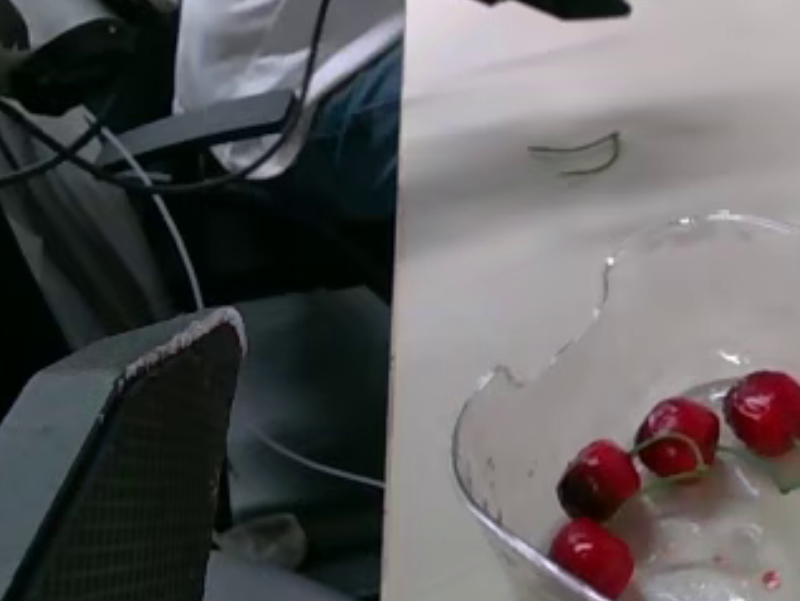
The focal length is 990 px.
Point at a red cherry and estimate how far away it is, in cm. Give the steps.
Position in the image: (584, 551)
Endpoints: (561, 533), (630, 579)
Apparent span = sqrt((630 - 561)^2 + (579 - 533)^2) = 83 px
Real span ≈ 2.8 cm
Distance = focal length * real span / apparent span = 990 * 2.8 / 83 = 33.4 cm
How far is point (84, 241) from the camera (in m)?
1.151
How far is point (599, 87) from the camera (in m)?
0.575
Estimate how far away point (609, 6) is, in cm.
49.9
